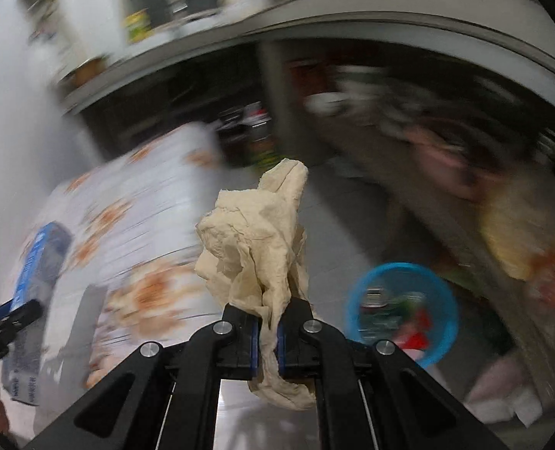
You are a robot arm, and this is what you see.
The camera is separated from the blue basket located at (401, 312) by 0.419 meters.
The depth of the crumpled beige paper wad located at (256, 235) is 0.100 meters.
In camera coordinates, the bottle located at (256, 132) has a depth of 0.994 meters.
